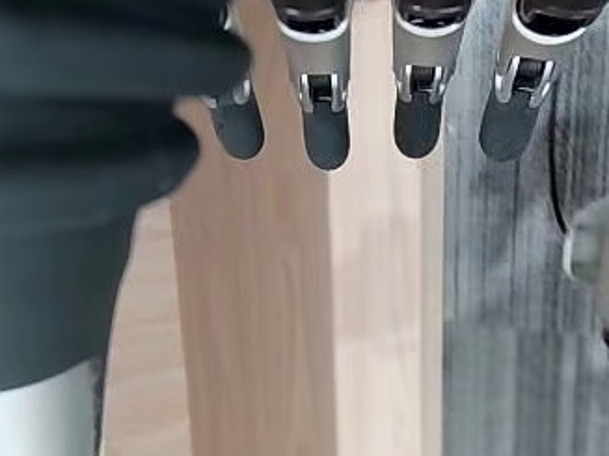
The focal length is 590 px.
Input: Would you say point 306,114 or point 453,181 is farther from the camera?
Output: Point 453,181 sits farther back.
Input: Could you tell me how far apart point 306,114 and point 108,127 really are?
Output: Somewhere around 4.7 inches.
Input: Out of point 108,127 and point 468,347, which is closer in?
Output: The nearer one is point 108,127.
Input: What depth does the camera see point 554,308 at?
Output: Approximately 24.5 inches.
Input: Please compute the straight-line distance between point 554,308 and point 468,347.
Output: About 4.1 inches, straight-line.
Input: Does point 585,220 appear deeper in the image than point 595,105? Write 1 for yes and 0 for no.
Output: 0
